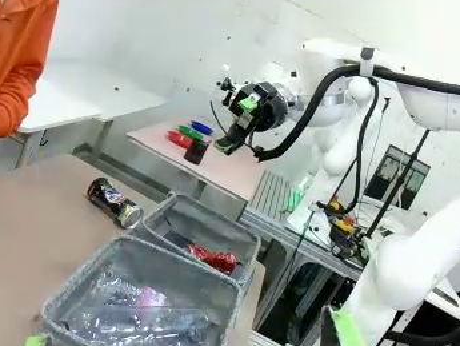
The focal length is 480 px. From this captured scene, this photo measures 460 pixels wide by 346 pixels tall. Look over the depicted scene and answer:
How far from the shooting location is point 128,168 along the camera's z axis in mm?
3719

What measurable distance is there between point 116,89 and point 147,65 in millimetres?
778

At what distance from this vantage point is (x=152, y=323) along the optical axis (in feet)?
2.272

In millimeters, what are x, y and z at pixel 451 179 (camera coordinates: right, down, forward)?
(1448, 24, 2935)

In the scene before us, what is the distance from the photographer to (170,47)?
3.150m

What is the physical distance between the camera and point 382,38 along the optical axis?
284.8cm

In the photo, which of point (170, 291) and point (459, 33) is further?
point (459, 33)

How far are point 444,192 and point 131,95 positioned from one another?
6.703ft

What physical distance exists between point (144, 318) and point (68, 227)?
0.923 ft

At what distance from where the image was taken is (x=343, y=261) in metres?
1.946

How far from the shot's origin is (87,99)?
194.9cm

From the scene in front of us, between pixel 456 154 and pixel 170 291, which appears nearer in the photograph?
pixel 170 291

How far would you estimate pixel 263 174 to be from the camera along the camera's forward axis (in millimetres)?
2634

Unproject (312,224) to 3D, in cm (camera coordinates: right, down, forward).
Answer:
(36.6, 22.4, 209.5)

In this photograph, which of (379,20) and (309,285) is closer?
(309,285)

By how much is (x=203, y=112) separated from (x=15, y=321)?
105.93 inches

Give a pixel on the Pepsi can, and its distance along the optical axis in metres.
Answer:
(112,202), 0.992 metres

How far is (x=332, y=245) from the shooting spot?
201.0 cm
